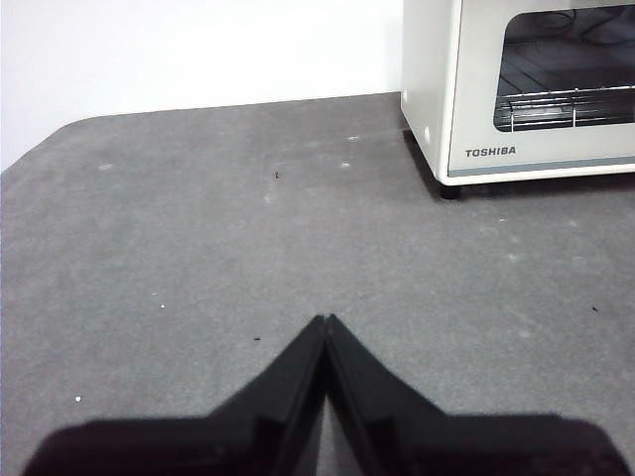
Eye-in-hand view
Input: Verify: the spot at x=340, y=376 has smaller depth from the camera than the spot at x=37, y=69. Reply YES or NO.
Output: YES.
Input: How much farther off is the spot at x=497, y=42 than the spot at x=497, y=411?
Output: Roughly 89 millimeters.
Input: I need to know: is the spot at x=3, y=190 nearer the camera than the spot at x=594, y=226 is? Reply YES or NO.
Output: NO.
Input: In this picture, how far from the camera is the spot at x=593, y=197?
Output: Roughly 400 millimeters.
